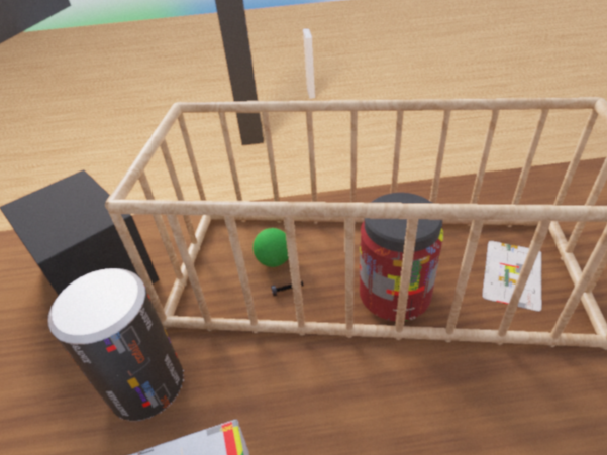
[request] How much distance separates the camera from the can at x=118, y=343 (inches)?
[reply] roughly 12.1 in
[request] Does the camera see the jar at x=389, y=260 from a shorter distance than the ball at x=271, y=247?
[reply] yes
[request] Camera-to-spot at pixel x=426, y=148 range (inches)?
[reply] roughly 91.0 in
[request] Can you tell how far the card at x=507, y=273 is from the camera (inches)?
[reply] roughly 18.3 in
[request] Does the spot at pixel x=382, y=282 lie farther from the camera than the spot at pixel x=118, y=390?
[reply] yes
